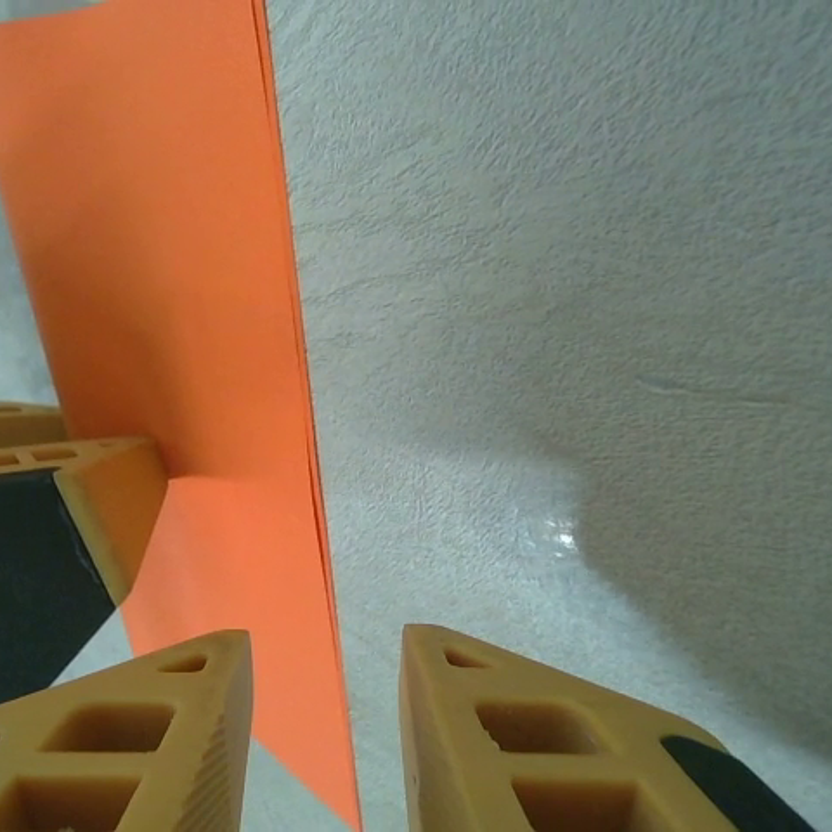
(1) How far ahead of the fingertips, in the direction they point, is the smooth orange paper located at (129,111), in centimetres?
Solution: 8.1 cm from the fingertips.
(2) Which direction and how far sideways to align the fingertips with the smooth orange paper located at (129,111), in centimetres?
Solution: About 4.1 cm left.
